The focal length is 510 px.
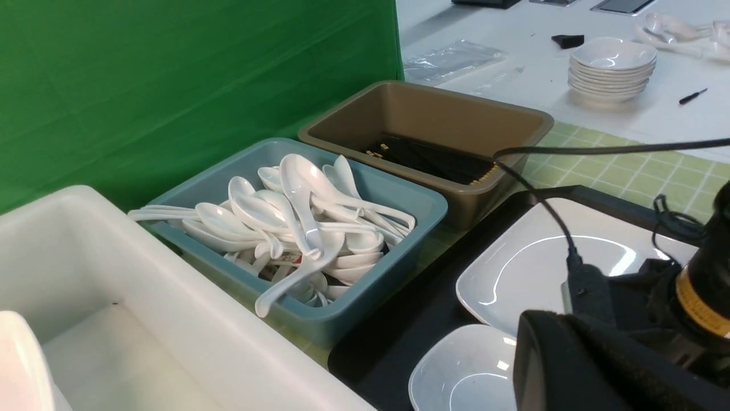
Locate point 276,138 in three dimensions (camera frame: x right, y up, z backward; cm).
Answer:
(-13.0, 10.4, -73.6)

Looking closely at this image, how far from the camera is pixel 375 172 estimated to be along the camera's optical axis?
638 millimetres

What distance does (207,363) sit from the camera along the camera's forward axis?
0.463m

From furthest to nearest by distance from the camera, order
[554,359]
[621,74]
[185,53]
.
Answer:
[621,74] → [185,53] → [554,359]

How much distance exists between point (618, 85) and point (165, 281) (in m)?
0.788

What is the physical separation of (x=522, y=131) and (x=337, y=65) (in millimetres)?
300

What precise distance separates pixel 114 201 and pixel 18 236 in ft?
0.382

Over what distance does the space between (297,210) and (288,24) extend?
0.289 metres

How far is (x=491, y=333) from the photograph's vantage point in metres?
0.505

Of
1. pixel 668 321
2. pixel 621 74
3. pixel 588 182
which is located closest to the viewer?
pixel 668 321

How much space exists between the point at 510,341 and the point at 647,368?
0.427 meters

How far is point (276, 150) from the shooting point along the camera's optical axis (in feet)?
2.389

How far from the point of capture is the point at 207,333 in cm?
42.5

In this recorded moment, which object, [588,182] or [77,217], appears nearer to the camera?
[77,217]

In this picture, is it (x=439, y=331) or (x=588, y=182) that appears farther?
(x=588, y=182)

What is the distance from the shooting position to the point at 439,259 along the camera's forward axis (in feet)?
2.052

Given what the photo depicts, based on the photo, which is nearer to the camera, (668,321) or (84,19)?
(668,321)

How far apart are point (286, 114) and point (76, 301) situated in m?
0.371

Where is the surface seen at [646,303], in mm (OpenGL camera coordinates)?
(203, -67, -377)

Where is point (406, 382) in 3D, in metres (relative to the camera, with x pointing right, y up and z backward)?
(0.038, -0.163, -0.495)

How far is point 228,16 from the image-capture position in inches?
25.33

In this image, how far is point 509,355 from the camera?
0.494 meters

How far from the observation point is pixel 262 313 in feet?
1.541
